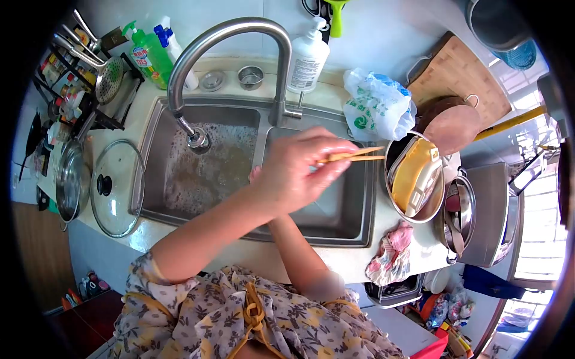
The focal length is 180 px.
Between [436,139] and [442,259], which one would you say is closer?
[436,139]

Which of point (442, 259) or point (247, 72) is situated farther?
point (442, 259)

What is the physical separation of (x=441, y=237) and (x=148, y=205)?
1.101m

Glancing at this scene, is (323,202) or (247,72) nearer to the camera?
(247,72)

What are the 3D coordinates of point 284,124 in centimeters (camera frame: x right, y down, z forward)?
(-2.4, -17.5, 51.7)

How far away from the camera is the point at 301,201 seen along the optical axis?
0.603ft

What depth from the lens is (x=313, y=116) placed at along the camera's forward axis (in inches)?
20.18

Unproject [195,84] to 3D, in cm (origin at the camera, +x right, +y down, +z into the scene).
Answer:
(-28.4, -29.5, 42.5)

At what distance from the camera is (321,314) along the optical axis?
0.222 metres

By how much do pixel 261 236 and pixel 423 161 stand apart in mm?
447

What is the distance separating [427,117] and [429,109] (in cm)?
2.8

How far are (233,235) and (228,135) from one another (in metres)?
0.499

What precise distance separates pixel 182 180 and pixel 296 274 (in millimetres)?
503

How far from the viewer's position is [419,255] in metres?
0.531

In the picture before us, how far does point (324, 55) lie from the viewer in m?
0.338

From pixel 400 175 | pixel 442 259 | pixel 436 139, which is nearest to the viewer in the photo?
pixel 400 175

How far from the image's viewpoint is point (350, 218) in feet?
1.975

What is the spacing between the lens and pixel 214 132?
1.973 feet

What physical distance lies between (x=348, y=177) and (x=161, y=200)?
705 mm

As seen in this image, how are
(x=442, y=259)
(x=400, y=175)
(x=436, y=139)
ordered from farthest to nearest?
(x=442, y=259), (x=436, y=139), (x=400, y=175)

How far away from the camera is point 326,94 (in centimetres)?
54.0

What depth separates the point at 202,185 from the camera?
58.6 centimetres

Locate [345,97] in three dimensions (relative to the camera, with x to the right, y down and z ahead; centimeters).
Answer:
(15.9, -26.1, 49.2)
